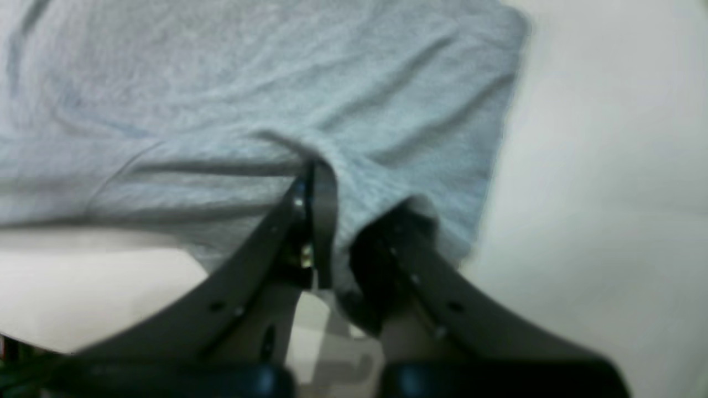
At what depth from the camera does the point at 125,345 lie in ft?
0.15

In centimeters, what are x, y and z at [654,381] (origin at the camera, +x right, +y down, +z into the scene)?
(16.9, 10.3, 16.7)

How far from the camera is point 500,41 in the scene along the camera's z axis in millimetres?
179

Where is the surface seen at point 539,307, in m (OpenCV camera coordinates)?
(0.109, 0.063, 0.178)

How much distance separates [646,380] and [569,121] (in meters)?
0.15

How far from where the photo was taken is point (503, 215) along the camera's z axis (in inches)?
7.23

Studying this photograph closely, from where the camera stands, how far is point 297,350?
0.612 feet

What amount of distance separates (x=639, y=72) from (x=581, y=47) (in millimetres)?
38

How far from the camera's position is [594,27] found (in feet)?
0.62

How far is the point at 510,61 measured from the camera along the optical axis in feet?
0.59

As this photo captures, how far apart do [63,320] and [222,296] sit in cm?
23.7

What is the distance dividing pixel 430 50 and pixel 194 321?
0.18 m

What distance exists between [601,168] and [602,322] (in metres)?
0.09

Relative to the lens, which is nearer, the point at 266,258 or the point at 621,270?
the point at 266,258

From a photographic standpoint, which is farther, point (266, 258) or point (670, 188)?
point (670, 188)

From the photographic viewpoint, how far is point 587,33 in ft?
0.62

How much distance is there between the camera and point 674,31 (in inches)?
7.25

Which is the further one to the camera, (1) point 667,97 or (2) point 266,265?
(1) point 667,97

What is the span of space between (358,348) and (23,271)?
0.24 metres

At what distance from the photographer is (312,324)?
0.19 m

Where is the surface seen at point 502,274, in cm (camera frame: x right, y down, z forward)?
(8.9, 4.5, 18.1)
